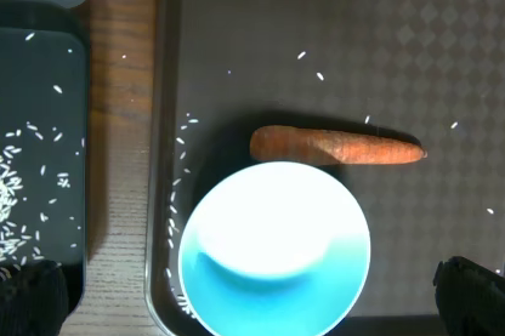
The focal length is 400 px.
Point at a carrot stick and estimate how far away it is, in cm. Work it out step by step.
Location: (282, 142)
Opposite edges: (337, 162), (340, 132)
Size in the image = sqrt((340 - 337)^2 + (162 - 132)^2) = 30 px
Physical size ≈ 2.2 cm
Distance from the camera = focal length * physical size / size in the image = 400 * 2.2 / 30 = 29.3 cm
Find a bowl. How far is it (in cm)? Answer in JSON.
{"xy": [273, 256], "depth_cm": 28.4}
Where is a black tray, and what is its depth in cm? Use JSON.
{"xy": [427, 32], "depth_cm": 29.2}
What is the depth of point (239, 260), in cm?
28.0
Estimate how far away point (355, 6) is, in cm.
28.1
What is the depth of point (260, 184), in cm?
27.6
